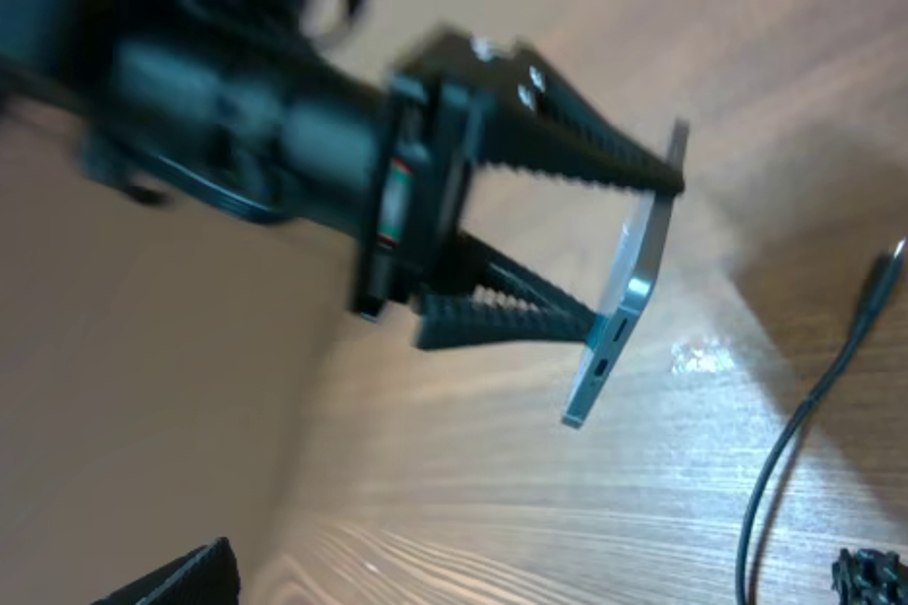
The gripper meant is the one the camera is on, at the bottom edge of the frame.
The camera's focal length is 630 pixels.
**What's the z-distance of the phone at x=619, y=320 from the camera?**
0.194 metres

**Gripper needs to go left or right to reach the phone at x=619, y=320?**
Right

